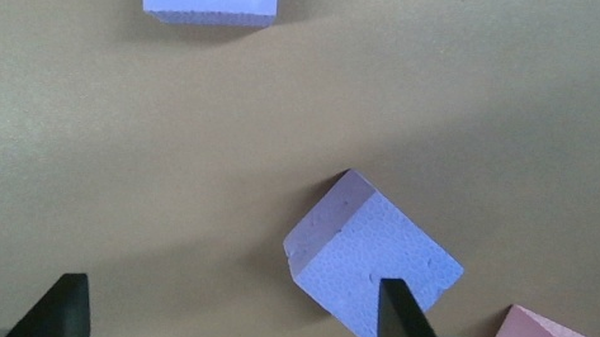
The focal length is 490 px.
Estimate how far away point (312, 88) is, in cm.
28.0
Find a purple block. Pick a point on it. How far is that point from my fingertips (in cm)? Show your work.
Where the fingertips would meet: at (234, 302), depth ≈ 16.4 cm
Purple block: at (355, 241), depth ≈ 22.7 cm
Forward = object depth - fingertip depth = 22.7 - 16.4 = 6.3 cm
Right of the fingertips ≈ 5.2 cm
Down from the fingertips ≈ -0.5 cm
Straight-line distance = sqrt(forward^2 + right^2 + down^2) = sqrt(6.3^2 + 5.2^2 + (-0.5)^2) = 8.2 cm
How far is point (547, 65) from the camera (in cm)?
28.4
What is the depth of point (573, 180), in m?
0.291
